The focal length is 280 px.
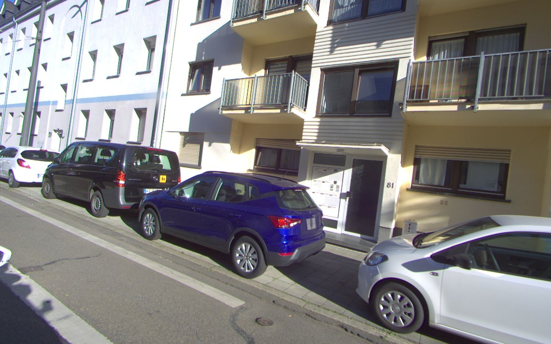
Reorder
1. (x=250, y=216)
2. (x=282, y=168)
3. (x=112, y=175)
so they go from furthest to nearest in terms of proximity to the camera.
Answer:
(x=282, y=168) → (x=112, y=175) → (x=250, y=216)

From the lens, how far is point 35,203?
8.25 meters

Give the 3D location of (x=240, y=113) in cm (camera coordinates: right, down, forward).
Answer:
(-112, -200, 881)

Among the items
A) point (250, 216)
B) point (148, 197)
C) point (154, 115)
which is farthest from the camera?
point (154, 115)

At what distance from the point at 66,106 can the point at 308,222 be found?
59.7 feet

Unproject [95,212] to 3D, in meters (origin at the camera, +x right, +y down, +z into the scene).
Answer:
(-4.60, 0.81, 7.19)

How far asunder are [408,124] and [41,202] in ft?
34.6

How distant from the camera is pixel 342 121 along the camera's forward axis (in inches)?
305

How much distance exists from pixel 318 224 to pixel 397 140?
3.56m

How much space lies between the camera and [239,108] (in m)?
8.81

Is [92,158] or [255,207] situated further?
[92,158]

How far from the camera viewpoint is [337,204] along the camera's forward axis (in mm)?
7938

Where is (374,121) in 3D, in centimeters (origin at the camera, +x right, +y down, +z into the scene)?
(253, -145, 735)

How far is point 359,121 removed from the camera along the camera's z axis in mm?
7526

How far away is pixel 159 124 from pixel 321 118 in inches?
282

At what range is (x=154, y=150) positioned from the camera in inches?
458

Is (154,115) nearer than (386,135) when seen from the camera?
No

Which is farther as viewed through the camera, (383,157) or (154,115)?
(154,115)

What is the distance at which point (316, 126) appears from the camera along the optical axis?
8153mm

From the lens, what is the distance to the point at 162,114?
11.8 metres

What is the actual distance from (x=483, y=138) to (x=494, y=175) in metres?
0.87

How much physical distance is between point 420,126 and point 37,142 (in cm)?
2202

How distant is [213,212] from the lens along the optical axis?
4.79m
